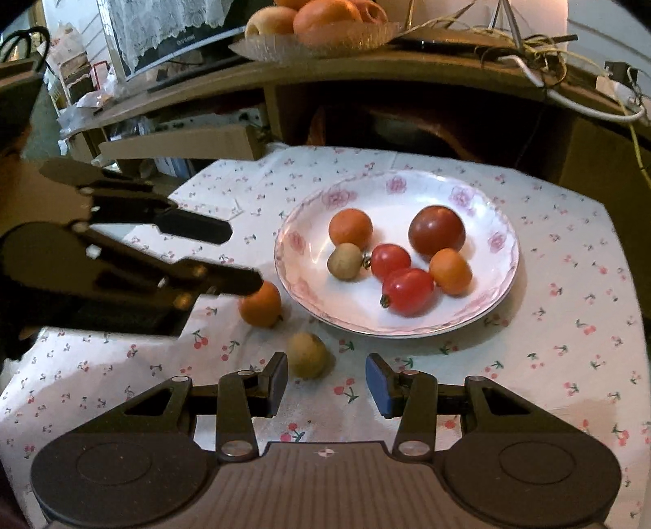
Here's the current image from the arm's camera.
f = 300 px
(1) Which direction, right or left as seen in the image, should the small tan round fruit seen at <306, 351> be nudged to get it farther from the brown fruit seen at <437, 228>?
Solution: left
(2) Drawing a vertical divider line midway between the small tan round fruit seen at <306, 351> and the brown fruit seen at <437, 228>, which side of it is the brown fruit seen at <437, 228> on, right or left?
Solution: right
